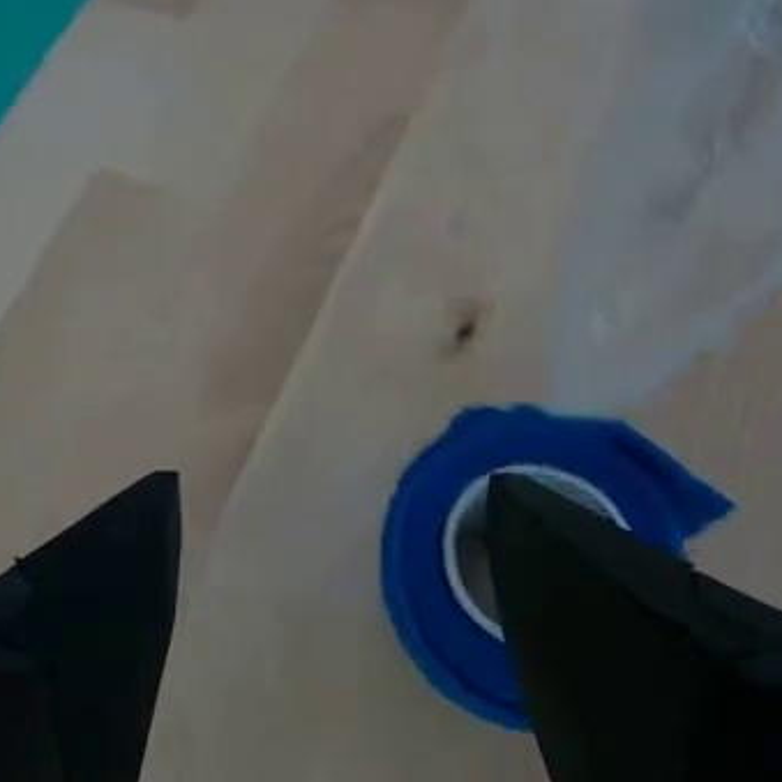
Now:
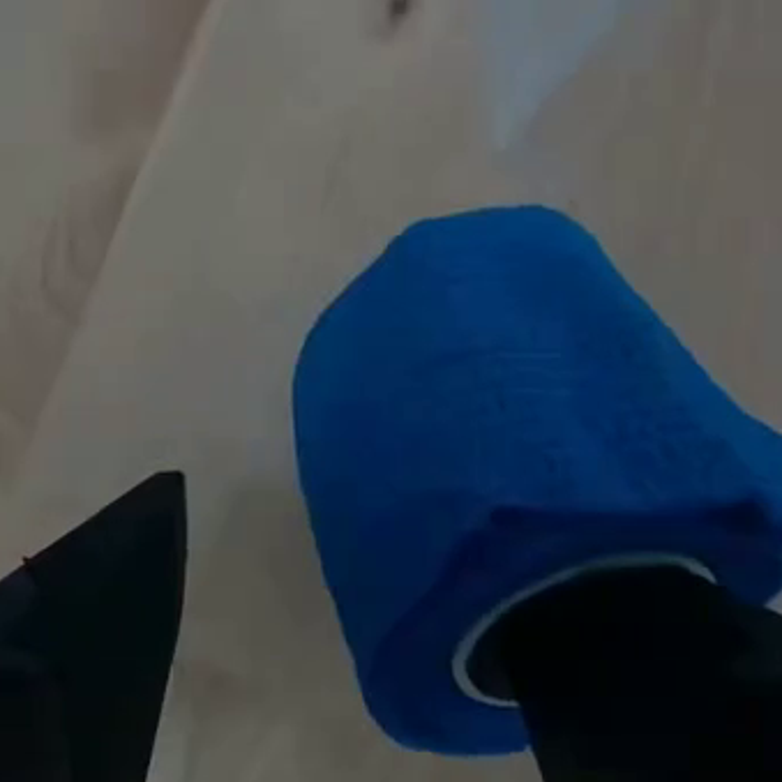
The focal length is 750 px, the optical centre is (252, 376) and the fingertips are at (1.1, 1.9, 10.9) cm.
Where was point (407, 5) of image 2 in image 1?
[471, 332]
